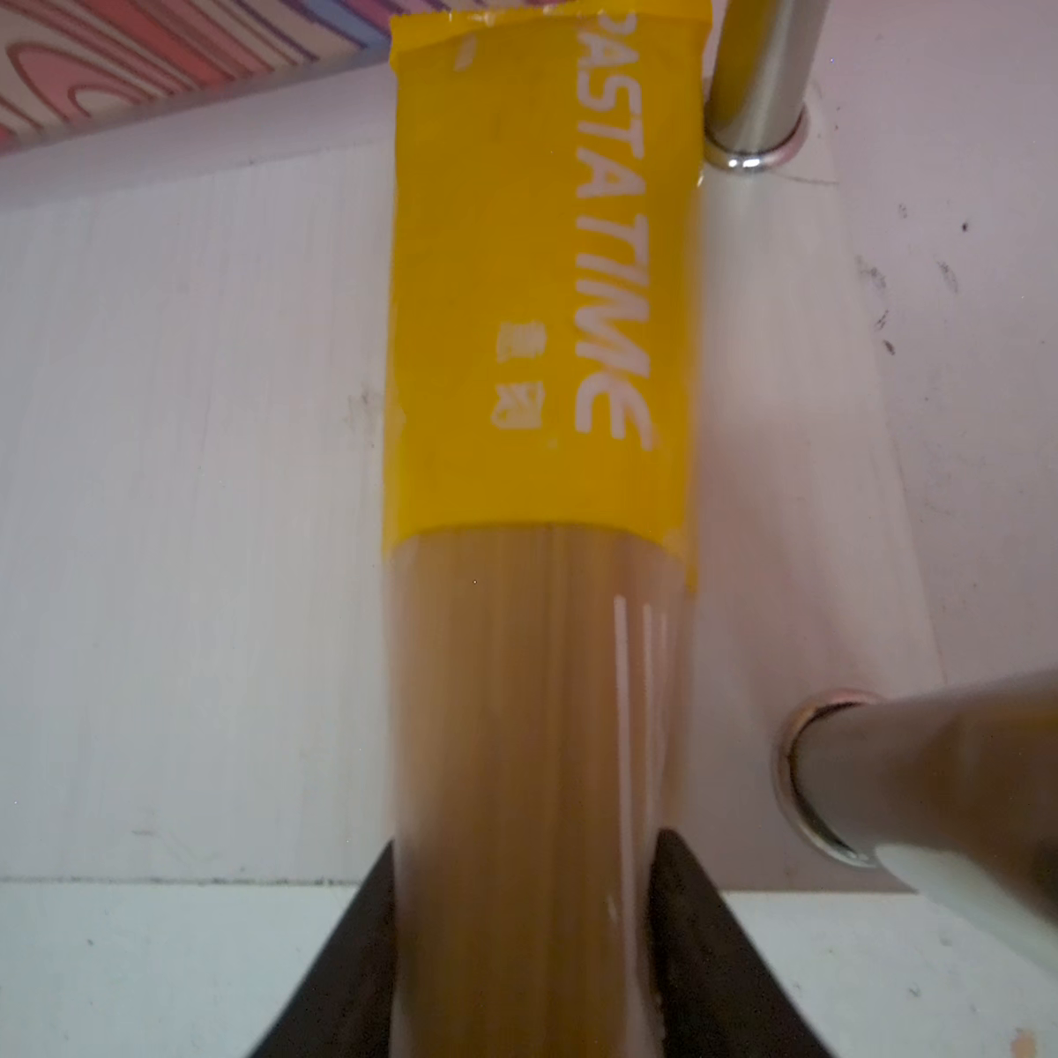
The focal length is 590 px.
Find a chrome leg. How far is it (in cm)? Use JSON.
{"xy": [754, 82], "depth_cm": 14.6}
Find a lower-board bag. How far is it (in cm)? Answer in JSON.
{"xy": [536, 320], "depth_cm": 12.3}
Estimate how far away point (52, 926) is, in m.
0.201
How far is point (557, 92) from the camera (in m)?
0.138
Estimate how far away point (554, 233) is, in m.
0.129
